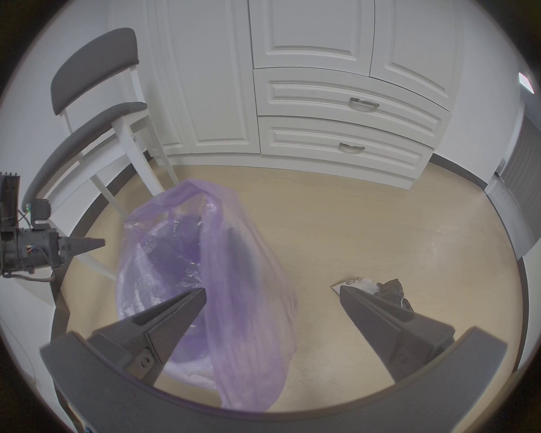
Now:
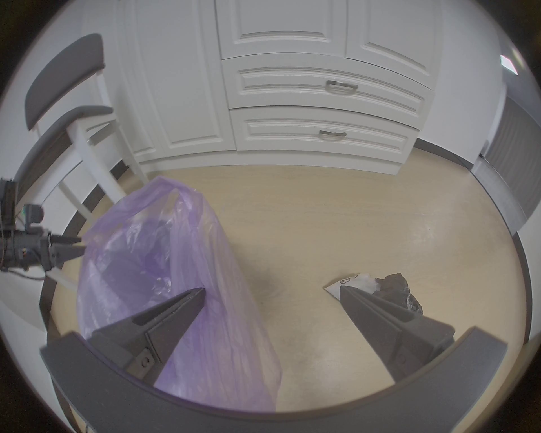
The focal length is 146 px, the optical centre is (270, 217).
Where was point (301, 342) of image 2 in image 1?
[307, 332]
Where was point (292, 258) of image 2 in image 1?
[306, 258]
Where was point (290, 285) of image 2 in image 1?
[302, 281]
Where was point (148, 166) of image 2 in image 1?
[174, 159]
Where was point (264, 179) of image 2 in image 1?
[285, 183]
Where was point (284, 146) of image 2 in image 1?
[305, 154]
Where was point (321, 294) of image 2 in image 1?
[328, 292]
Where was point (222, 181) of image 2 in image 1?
[245, 181]
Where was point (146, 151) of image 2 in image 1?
[173, 146]
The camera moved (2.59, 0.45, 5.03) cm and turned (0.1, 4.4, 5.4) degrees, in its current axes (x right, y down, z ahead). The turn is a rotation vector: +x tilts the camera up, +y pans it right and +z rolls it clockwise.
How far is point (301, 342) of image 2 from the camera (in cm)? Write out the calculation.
In image 1: (307, 332)
Lens distortion: too large to triangulate
Depth by eye ≈ 24.9 cm
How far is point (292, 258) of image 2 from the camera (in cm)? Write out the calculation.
In image 1: (306, 258)
Lens distortion: small
With the camera's turn undone = (306, 258) rotated by (-0.1, -4.4, -5.4) degrees = (298, 255)
Parallax in x = 298 − 292 = 6 px, too small to triangulate
Depth by eye ≈ 37.5 cm
